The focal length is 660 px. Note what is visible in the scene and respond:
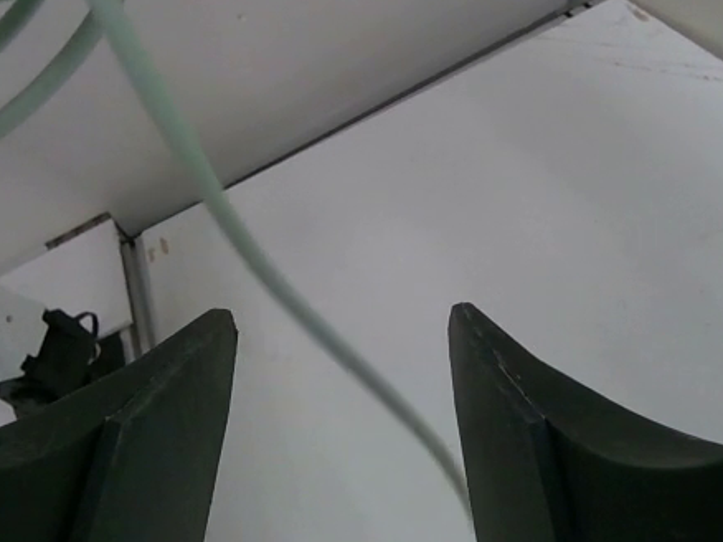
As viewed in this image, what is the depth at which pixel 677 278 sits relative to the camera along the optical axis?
573 mm

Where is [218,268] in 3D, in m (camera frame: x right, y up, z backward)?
(-0.164, 0.003, -0.753)

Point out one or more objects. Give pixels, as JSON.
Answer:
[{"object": "pale cable", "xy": [245, 247]}]

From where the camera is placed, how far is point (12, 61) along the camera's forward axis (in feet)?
2.284

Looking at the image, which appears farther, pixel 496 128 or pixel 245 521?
pixel 496 128

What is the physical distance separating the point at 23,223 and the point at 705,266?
0.788 metres

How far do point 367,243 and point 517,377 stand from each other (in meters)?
0.610

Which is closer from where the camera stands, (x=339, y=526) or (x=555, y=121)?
(x=339, y=526)

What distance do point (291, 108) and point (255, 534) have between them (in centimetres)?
54.9

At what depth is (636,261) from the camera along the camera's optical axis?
594 mm

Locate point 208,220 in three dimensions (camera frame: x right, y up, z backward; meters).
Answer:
(-0.190, 0.063, -0.810)

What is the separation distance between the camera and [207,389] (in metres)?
0.123

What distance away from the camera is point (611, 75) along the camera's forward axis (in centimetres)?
74.7

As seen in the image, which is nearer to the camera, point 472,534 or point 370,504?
point 472,534

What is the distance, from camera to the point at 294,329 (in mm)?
667

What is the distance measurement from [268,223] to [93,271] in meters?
0.232

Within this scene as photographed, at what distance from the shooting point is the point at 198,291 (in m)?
0.741

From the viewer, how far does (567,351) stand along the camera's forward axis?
56.5cm
